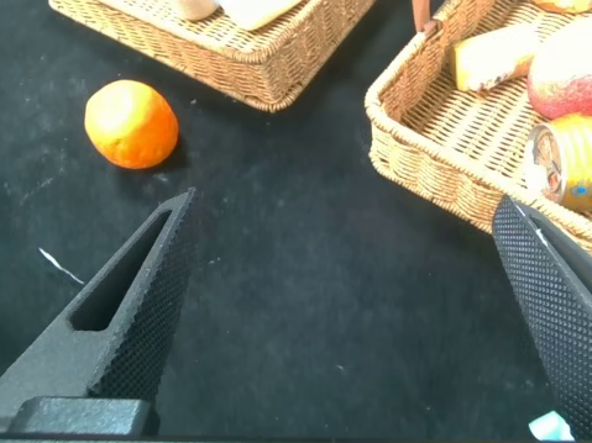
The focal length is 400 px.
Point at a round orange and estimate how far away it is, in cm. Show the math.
Pixel: (129, 116)
Opposite edges: (102, 153), (160, 95)
Apparent size = √((160 - 102)² + (153 - 95)²) = 82 px
Real size ≈ 7.0 cm
Distance from the camera = focal length × real size / apparent size = 400 × 7.0 / 82 = 34.1 cm
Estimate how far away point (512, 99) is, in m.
0.336
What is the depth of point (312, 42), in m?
0.363
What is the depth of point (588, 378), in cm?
7.8
